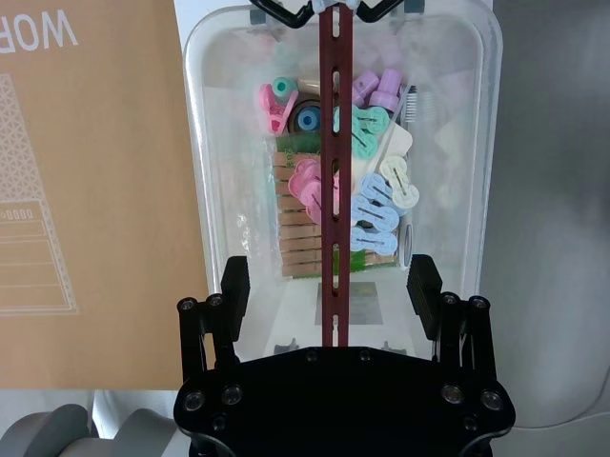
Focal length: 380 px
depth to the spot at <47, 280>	53.0cm
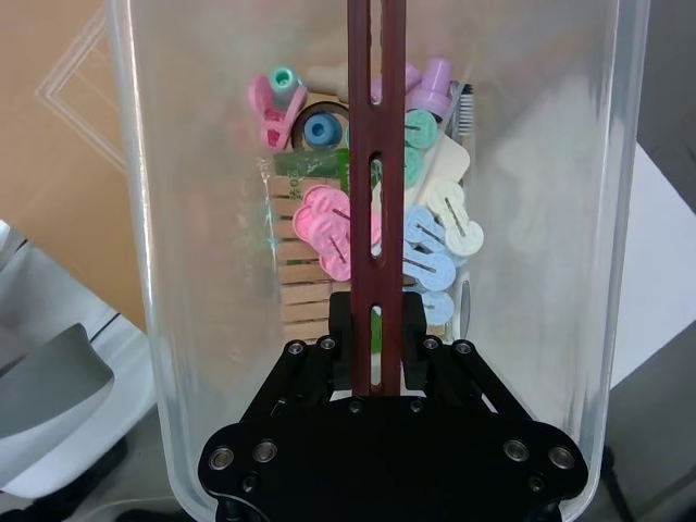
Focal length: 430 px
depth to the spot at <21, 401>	43.6cm
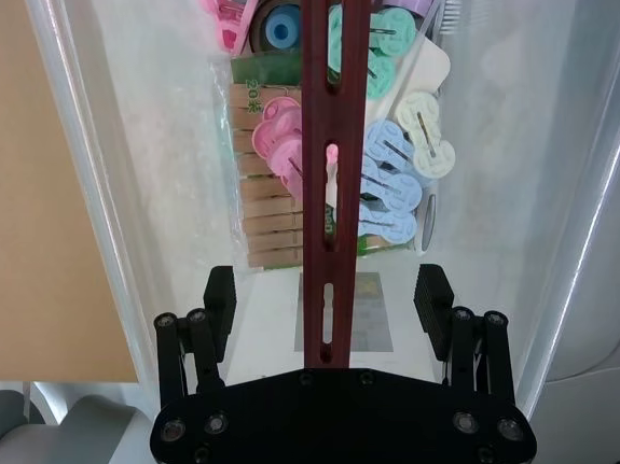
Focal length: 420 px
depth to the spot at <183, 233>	33.1cm
